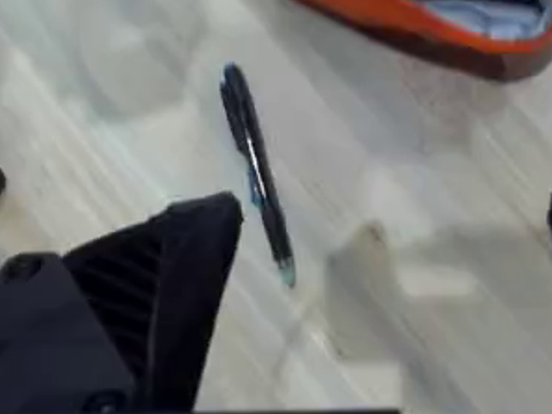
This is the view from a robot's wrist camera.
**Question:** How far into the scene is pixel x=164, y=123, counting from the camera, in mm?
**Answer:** ~459 mm

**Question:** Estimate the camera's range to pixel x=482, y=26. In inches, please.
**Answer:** ~14.2 in

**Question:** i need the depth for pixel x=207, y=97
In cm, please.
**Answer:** ~45.1 cm

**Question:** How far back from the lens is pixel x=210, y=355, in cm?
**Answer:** ~44.9 cm

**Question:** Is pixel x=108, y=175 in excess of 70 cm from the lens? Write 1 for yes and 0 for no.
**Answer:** 0

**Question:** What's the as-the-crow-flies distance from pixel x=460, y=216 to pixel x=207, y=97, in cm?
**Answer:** ~18.0 cm

